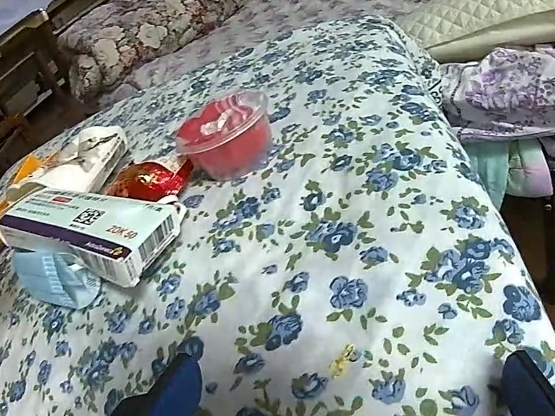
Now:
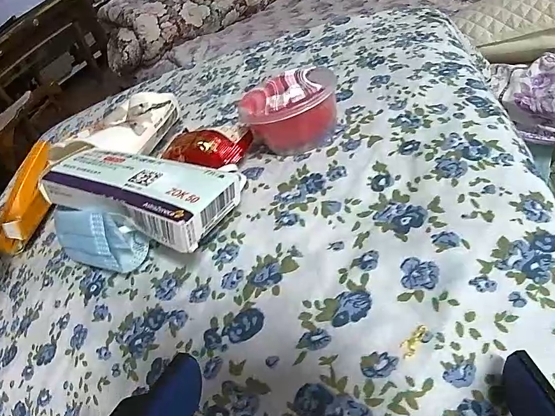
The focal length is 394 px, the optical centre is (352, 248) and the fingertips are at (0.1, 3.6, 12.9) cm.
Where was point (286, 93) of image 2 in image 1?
[220, 119]
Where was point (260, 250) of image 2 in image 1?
[199, 278]
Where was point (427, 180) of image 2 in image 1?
[357, 195]
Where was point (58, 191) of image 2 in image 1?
[13, 234]
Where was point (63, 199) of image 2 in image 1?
[18, 241]
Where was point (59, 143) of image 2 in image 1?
[15, 184]
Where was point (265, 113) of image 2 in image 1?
[199, 141]
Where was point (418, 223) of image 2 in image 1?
[348, 240]
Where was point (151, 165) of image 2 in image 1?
[95, 203]
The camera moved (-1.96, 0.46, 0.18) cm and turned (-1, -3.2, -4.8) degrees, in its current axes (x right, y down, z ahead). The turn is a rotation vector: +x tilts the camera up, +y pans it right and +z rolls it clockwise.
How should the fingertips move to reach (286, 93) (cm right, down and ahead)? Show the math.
In image 1: (220, 119)
Lens distortion: too large to triangulate
Depth ~ 20.0 cm
Right of the camera ~ -3.6 cm
Down from the camera ~ -8.4 cm
From the fingertips = (right, down, depth) - fingertips = (-3.6, -8.4, 20.0) - (0.1, 3.6, 12.9) = (-3.7, -12.0, 7.1) cm
Between the fingers? no
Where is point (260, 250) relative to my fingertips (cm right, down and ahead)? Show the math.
In image 1: (199, 278)
Lens distortion: too large to triangulate
Depth ~ 16.9 cm
Right of the camera = (x - centre x) * depth / focal length = (260 - 352) * 16.9 / 394 = -3.9 cm
Down from the camera = (y - centre y) * depth / focal length = (250 - 248) * 16.9 / 394 = 0.1 cm
From the fingertips = (right, down, depth) - fingertips = (-3.9, 0.1, 16.9) - (0.1, 3.6, 12.9) = (-4.0, -3.5, 4.0) cm
Between the fingers? no
